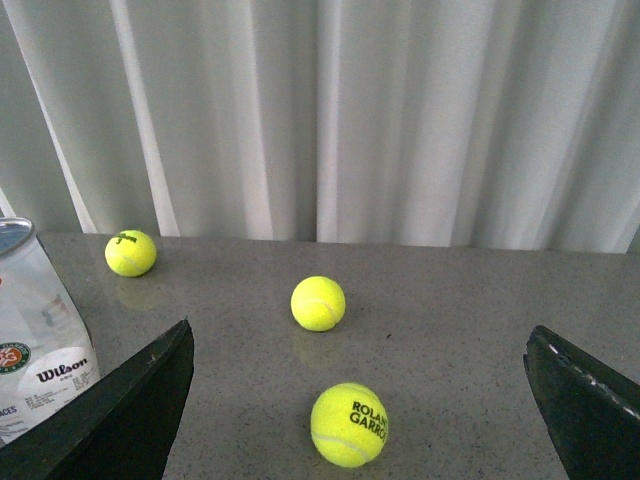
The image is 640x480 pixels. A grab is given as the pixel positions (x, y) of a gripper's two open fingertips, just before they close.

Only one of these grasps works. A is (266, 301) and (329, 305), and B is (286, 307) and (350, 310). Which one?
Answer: B

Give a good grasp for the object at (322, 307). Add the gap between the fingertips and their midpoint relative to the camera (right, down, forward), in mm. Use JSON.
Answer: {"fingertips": [[288, 312], [349, 304]], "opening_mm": 77, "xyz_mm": [-1, 78, 489]}

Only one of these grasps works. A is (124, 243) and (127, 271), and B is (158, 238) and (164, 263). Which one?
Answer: A

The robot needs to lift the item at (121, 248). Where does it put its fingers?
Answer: [[100, 258], [159, 251]]

